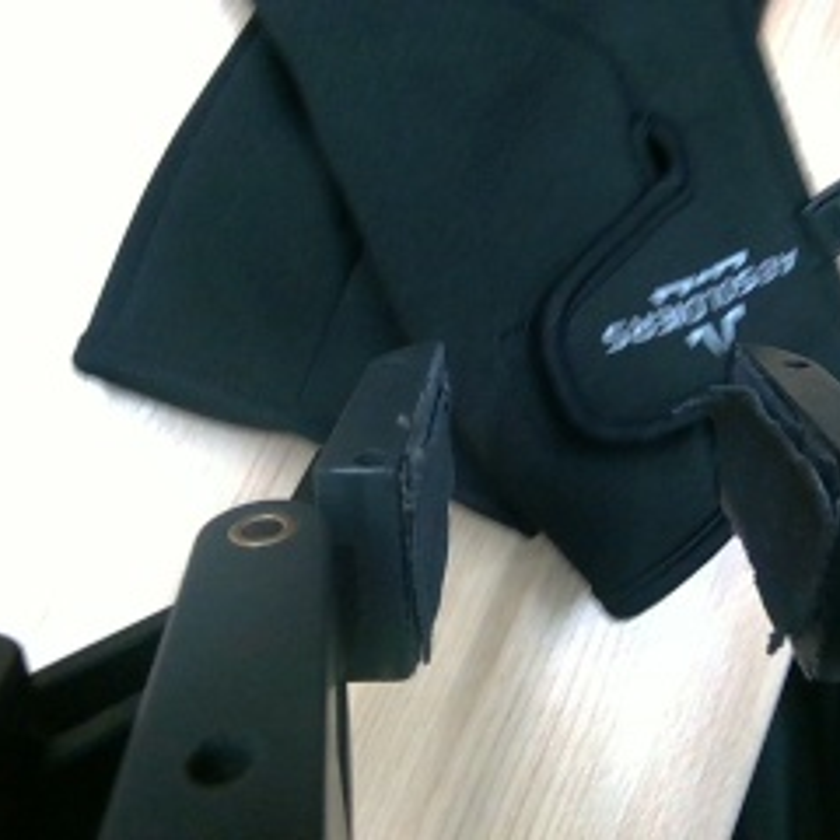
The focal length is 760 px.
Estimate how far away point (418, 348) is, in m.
0.109
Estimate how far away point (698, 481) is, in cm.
14.2
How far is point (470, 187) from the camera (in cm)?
13.9
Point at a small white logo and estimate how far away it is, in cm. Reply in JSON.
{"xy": [698, 306], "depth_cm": 14.4}
